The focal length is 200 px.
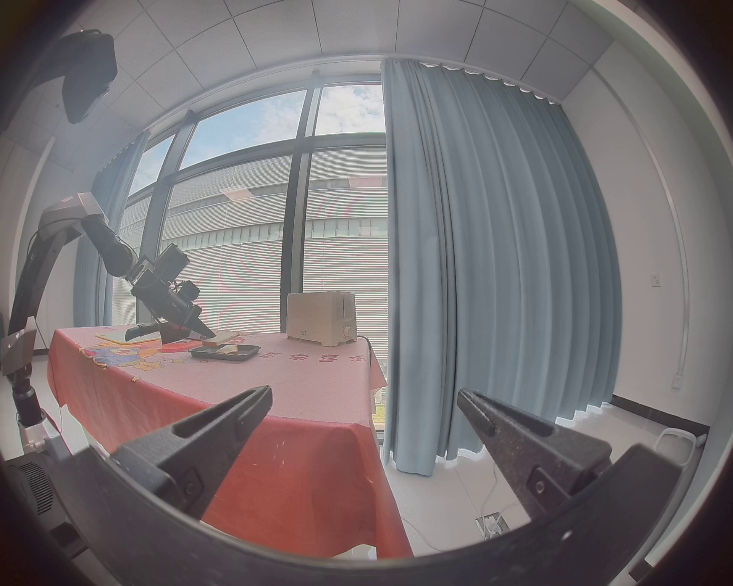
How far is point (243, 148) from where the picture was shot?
1.186 metres

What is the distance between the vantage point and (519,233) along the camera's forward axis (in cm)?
91.1

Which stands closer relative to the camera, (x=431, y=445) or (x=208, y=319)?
(x=431, y=445)

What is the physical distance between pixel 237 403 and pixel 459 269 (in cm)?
98.3

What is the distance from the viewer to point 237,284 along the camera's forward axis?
1152mm

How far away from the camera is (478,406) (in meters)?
0.081

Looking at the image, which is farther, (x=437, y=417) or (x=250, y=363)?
(x=437, y=417)

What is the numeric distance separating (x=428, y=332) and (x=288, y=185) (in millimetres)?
1145

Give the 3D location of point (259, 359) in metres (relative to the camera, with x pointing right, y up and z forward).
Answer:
(-0.237, -0.144, 0.398)

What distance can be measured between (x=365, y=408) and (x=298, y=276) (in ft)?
3.230

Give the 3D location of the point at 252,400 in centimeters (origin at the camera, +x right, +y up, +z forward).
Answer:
(-5.5, -5.1, 8.2)

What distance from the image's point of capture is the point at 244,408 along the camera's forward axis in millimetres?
74

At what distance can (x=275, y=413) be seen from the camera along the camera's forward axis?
192 mm

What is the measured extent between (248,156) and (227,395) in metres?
1.632

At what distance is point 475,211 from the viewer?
0.926 m

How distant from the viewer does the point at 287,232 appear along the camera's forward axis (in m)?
1.066

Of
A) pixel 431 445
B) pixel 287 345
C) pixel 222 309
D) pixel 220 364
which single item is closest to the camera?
pixel 220 364

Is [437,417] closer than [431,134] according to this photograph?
Yes

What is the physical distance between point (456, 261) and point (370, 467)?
3.028ft

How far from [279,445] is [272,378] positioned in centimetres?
14.2

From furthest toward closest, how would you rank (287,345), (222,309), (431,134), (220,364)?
(222,309), (431,134), (287,345), (220,364)

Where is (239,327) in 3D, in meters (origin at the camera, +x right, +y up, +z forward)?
(-0.811, -0.213, 1.145)

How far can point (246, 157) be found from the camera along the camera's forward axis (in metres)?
1.157
